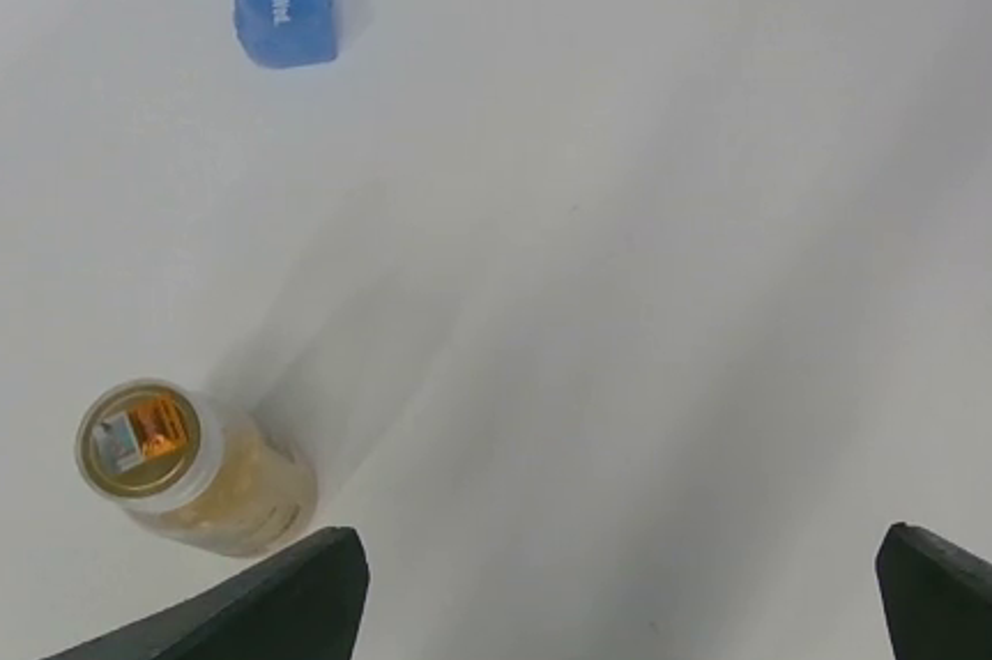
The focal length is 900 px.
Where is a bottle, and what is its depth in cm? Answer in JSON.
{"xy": [185, 461], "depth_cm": 27.0}
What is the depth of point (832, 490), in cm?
36.5
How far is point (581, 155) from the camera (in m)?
0.40
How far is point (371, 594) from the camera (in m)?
0.35
